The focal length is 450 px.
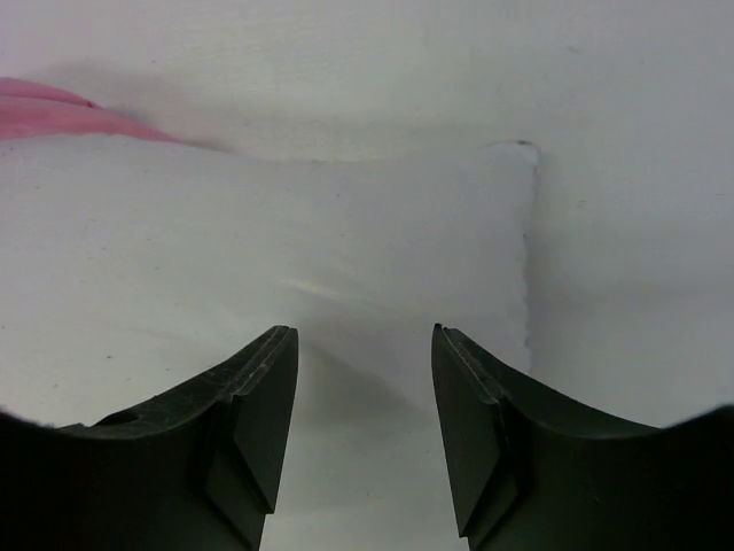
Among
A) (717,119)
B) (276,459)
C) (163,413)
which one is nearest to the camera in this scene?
(163,413)

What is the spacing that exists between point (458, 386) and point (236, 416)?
5.4 cm

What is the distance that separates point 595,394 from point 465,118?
21.4 cm

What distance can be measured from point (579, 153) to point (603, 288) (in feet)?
0.308

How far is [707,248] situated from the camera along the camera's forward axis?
299 millimetres

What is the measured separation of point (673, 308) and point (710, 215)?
0.066 metres

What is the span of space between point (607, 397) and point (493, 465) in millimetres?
283

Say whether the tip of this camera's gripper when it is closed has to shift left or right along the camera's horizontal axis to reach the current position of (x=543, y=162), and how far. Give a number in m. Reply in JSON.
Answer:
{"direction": "right", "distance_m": 0.125}

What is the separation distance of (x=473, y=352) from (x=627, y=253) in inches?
9.73

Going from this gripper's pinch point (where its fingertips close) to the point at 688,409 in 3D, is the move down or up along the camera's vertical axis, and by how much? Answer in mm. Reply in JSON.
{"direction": "down", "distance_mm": 75}

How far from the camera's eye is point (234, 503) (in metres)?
0.083

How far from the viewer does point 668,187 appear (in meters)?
0.298

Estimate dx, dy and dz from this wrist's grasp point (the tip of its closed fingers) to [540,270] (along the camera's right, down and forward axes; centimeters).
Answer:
(12.5, -2.1, 16.4)

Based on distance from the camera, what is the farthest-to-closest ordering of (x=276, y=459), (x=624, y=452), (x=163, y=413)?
(x=276, y=459) > (x=163, y=413) > (x=624, y=452)

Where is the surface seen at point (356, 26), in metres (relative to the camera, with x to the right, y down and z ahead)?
(-0.006, -0.174, 0.316)

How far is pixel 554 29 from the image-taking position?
30.0 cm

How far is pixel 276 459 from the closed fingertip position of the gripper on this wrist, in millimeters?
48

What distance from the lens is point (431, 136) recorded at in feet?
1.036

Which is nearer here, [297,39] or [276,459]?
[276,459]

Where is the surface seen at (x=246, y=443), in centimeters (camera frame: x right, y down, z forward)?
(-2.4, 3.4, 9.0)

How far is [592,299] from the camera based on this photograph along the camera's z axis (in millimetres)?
311

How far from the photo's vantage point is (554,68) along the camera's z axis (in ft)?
0.990

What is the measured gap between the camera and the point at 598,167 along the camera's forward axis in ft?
0.994

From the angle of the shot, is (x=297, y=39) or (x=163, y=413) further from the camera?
(x=297, y=39)

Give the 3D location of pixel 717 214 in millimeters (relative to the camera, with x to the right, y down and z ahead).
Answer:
(234, -40, 296)

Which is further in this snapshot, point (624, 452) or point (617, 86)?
point (617, 86)

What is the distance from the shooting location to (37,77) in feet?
1.124
